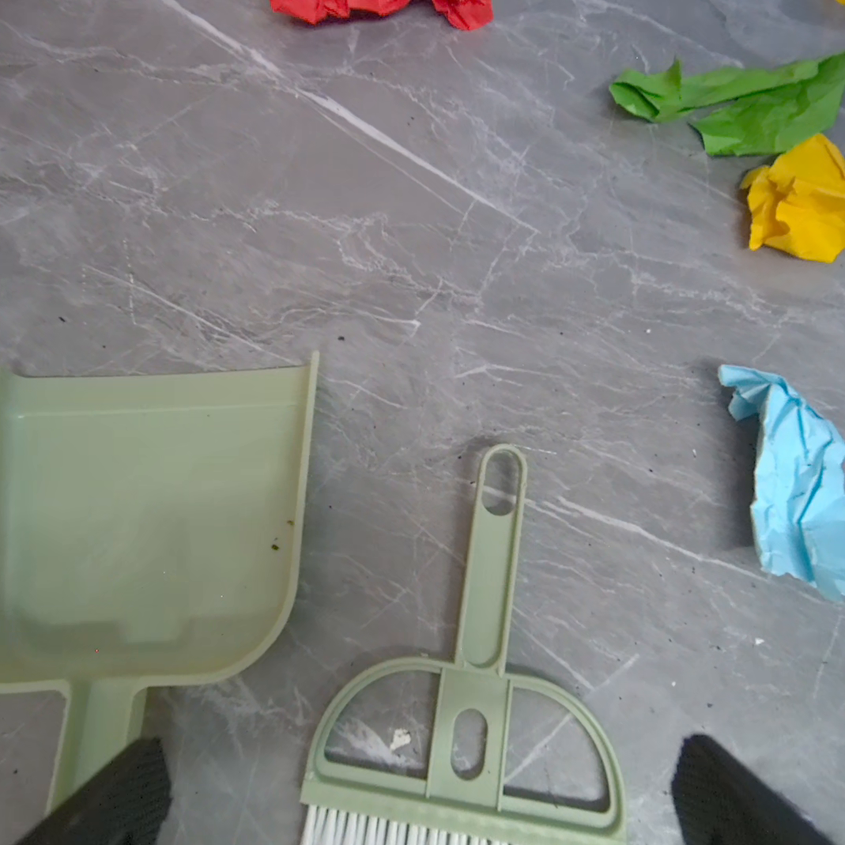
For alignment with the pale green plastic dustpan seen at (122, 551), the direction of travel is left.
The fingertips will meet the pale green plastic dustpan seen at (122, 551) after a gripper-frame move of 113mm left, 32mm down and 109mm forward.
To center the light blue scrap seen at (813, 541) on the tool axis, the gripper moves 142mm right and 21mm down.
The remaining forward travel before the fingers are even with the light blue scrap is 95mm.
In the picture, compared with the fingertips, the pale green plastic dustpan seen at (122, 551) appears higher.
